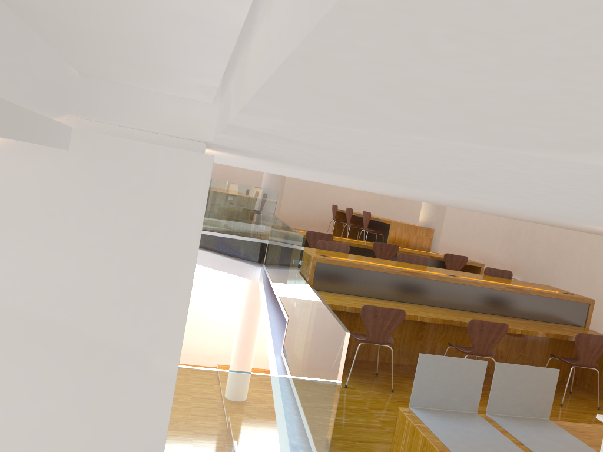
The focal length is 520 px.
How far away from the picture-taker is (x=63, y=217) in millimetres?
1182

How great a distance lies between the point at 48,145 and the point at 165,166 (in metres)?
0.30

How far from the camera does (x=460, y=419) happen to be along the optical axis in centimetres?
304

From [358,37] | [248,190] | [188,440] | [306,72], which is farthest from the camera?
[248,190]

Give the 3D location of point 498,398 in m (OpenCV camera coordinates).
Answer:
(1.22, 1.06, 3.22)

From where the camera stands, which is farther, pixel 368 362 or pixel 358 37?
pixel 368 362

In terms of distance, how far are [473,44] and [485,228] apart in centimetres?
1065

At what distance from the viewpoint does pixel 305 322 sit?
406 cm

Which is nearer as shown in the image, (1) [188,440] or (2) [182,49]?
(2) [182,49]

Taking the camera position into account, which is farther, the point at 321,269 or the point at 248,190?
the point at 248,190

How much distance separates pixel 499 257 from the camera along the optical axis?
382 inches

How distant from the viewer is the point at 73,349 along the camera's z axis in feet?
3.98

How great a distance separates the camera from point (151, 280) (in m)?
1.24

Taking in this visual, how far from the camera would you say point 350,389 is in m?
4.18

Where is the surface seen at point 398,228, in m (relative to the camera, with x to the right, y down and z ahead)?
(1.56, 0.03, 8.43)

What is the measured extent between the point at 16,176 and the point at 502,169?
1005 mm

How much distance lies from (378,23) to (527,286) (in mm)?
6072

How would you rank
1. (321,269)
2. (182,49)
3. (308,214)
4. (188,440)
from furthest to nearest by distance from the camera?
(308,214) → (321,269) → (188,440) → (182,49)

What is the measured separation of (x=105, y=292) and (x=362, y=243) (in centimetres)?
652

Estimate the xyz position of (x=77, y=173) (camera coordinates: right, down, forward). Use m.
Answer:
(-0.51, -0.12, 1.18)

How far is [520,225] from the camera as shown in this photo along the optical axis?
30.4 ft

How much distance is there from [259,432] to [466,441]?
43.2 inches

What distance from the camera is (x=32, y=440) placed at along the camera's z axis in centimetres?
121
